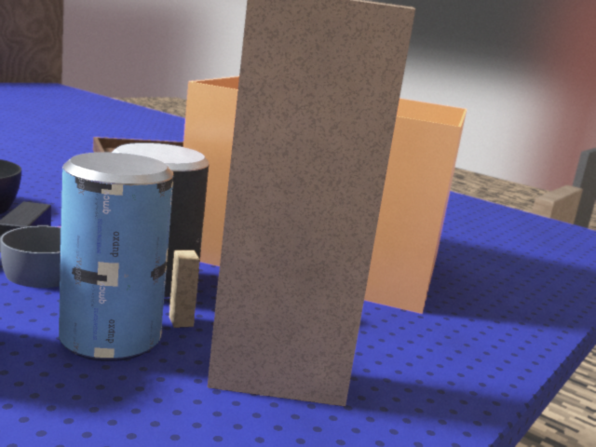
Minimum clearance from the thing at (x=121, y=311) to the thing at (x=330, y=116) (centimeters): 4.0
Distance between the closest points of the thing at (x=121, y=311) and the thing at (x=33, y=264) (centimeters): 5.8
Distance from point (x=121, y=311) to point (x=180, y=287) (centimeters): 6.3
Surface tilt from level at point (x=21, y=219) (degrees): 0
